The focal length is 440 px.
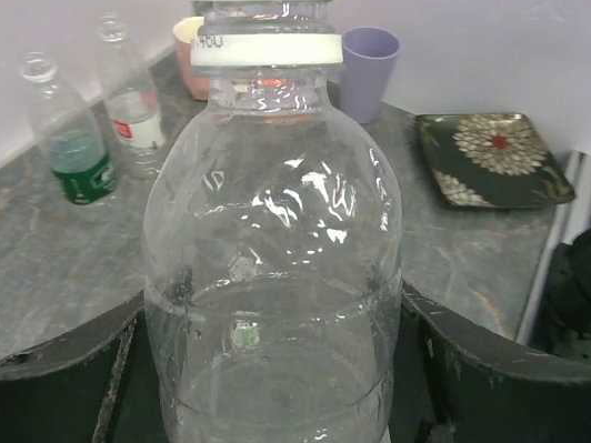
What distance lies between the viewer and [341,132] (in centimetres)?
9.0

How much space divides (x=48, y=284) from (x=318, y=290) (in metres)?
0.522

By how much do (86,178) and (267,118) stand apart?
0.471 metres

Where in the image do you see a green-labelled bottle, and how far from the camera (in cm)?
(74,160), 47.1 cm

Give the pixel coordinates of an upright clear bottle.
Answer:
[272, 288]

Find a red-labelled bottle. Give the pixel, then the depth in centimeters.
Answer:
(136, 116), 52.7 centimeters

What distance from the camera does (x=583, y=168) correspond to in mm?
672

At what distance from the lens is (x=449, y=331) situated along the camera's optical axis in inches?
3.59

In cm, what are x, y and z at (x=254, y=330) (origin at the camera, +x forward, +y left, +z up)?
(7.8, 0.7, -2.0)

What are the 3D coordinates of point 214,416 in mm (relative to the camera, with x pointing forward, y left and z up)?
(85, 16, -38)

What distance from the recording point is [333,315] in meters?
0.081

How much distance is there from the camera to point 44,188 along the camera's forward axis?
1.952ft

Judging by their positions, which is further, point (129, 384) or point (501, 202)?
point (501, 202)

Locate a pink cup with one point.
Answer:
(183, 54)

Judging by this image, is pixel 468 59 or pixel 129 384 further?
pixel 468 59

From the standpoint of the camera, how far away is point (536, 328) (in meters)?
0.498

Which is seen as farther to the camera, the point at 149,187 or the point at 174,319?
the point at 149,187

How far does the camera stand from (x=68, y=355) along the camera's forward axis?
0.076 m

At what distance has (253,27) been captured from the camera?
77mm

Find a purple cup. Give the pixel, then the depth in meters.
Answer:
(369, 72), 0.625 meters

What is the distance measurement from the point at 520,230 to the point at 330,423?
586mm

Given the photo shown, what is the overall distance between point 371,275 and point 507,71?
2.306ft
